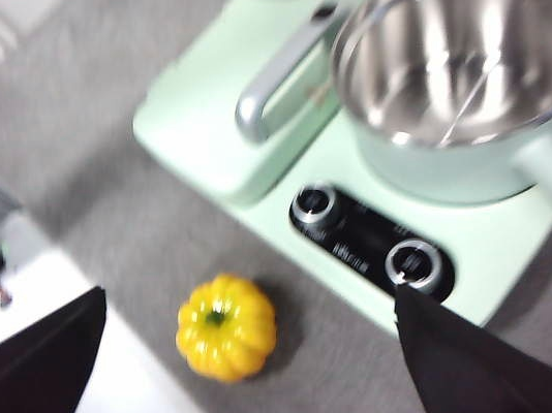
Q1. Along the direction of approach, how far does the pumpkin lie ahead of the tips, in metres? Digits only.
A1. 0.192

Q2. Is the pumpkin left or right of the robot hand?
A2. left

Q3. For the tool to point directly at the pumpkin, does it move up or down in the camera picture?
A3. down

